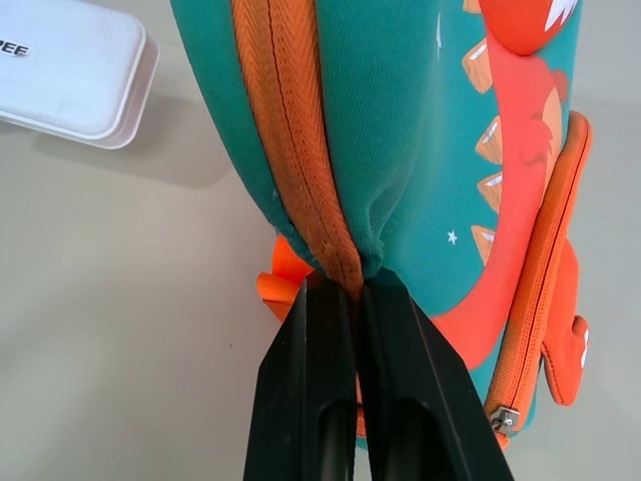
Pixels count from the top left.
If I'm looking through this camera, how far away is the backpack at pixel (401,131) in cm?
Answer: 7.0
How far from the backpack at pixel (401,131) is the surface at (520,166) in cm?
Answer: 10.7
How far away does the surface at (516,295) sit from the point where this was shot in cm?
Answer: 15.1
From where the camera sits, does the surface at (522,72) lie nearer than the surface at (255,406)?
Answer: no
the depth at the surface at (245,83) in cm?
Answer: 6.5
Can you tell how far the surface at (580,141) is from the camera in cm?
Answer: 18.7
depth of the surface at (255,46)
Measure in cm.
Answer: 6.3
